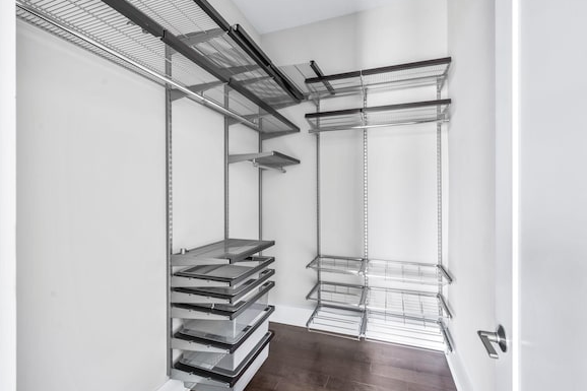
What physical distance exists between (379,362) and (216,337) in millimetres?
1108

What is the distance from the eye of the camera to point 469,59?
1325 millimetres

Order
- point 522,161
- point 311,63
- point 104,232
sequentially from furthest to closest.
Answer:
point 311,63 → point 104,232 → point 522,161

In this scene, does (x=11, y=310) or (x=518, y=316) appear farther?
(x=518, y=316)

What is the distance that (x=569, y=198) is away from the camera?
43 centimetres

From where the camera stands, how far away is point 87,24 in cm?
91

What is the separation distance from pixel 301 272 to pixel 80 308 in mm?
1583

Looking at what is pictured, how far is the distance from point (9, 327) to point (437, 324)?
2.28 m

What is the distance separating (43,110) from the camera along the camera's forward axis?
2.81 ft

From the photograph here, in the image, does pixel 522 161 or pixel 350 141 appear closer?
pixel 522 161

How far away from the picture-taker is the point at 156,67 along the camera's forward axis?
120cm

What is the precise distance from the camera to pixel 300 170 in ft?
7.44

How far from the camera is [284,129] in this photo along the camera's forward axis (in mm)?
2260

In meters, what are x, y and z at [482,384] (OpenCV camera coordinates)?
(0.86, 0.86, 1.15)

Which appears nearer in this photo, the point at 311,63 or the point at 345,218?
the point at 311,63

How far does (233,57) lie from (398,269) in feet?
6.19

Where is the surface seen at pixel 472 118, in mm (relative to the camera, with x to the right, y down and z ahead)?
(920, -397, 1285)

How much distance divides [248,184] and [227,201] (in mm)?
363

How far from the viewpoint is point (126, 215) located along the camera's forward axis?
1.14m

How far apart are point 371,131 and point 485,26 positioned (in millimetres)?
999

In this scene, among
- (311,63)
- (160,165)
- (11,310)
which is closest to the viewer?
(11,310)

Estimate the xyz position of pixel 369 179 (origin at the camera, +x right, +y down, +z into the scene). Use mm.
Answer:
(626, -135, 2081)

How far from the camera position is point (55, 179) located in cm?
89
